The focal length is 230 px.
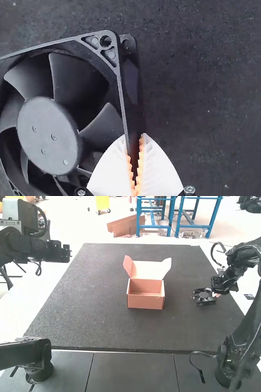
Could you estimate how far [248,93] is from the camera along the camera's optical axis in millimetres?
164

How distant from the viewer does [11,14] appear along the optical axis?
16.3cm

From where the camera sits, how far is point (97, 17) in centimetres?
16.0

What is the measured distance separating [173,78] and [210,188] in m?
0.11

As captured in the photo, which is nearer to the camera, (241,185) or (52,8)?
(52,8)

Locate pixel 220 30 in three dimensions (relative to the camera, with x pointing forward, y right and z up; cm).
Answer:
(15.5, 6.9, 5.2)

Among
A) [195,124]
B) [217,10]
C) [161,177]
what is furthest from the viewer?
[195,124]

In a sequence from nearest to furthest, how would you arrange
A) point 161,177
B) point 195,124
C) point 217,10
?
point 161,177 < point 217,10 < point 195,124

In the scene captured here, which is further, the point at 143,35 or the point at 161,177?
the point at 143,35

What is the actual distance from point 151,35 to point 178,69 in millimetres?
32

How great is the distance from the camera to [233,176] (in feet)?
0.59

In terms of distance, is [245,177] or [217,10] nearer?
[217,10]

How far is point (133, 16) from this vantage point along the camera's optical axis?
15.8 cm

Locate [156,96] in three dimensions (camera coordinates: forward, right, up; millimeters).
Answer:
(171, 20, 1)

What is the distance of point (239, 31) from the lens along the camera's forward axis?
6.05 inches

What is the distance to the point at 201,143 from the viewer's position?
0.580 feet

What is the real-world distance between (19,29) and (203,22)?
0.15 metres

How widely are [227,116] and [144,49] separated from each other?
86mm

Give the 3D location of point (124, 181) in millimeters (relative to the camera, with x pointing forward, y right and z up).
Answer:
(108, -3, -42)

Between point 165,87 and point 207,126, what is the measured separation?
47 millimetres

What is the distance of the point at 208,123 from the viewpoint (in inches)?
6.80

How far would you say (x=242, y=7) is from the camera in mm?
149
